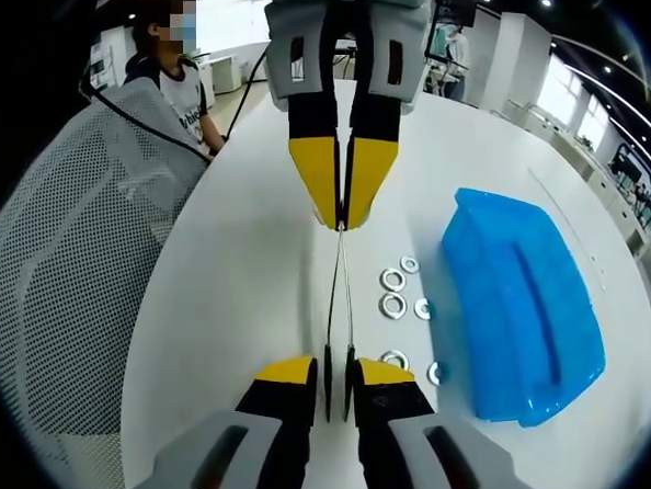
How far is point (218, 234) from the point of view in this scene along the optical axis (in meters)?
0.185

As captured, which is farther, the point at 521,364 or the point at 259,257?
the point at 259,257

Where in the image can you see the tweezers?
[350,366]

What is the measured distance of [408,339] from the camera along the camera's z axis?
0.438ft

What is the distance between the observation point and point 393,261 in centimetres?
17.3

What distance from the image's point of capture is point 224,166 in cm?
25.5

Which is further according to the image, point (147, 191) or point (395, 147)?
point (147, 191)

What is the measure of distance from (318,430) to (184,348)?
0.099 metres

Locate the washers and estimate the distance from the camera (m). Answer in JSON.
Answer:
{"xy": [392, 306], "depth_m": 0.149}

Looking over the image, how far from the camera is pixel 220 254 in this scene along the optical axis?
0.172m

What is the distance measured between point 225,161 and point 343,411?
0.940 feet

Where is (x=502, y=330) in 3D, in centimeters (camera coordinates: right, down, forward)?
(9.6, 4.6, 9.3)

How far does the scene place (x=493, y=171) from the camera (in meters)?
0.291

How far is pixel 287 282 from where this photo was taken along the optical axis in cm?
15.9

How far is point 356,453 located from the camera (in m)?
0.088

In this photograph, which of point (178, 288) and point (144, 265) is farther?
point (144, 265)

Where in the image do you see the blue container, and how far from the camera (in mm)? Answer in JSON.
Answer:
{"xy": [526, 304], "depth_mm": 143}

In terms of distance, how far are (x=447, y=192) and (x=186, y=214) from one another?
282 mm

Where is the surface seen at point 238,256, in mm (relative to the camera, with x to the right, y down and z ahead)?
(-68, 8, 171)

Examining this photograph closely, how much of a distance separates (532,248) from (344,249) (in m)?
0.192
